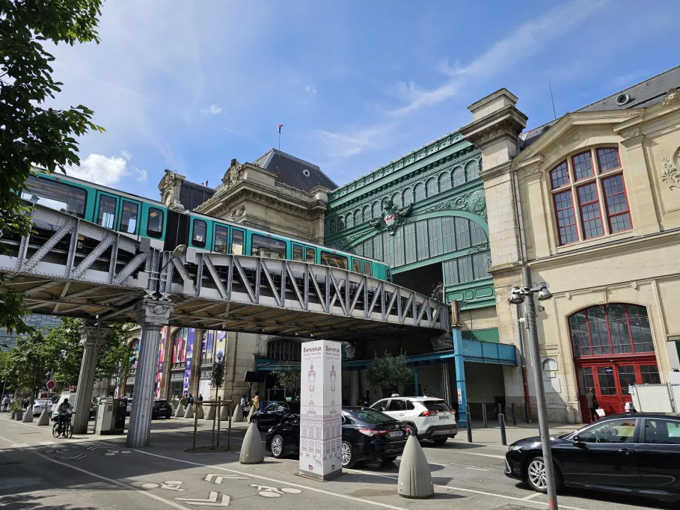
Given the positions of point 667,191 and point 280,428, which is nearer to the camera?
point 280,428

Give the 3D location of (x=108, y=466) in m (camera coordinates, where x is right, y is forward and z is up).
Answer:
(-6.56, 12.72, -5.97)

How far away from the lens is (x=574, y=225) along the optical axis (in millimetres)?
27340

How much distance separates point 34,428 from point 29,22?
27.7 meters

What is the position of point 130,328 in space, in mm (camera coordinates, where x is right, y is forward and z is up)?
(-25238, 54187, -8869)

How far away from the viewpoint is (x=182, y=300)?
20111 millimetres

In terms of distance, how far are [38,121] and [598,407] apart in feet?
87.9

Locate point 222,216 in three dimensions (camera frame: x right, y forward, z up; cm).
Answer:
(-1213, 4640, 398)

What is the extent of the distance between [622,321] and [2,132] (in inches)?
1078

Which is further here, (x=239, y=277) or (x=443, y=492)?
(x=239, y=277)

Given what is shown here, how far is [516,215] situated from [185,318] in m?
21.7

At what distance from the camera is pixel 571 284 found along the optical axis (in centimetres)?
2625

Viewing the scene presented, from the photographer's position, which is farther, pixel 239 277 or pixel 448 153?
pixel 448 153

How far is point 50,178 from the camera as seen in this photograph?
1696cm

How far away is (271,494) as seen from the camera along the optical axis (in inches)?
355

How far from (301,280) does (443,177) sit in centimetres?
1624

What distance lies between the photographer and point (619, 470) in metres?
8.08

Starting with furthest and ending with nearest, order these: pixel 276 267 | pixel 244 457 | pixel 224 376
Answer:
pixel 224 376 > pixel 276 267 > pixel 244 457

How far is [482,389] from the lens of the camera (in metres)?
31.6

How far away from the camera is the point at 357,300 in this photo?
94.2 ft

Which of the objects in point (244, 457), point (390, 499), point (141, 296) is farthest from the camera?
point (141, 296)

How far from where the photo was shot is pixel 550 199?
28545 mm

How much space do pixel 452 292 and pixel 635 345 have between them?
1215 centimetres
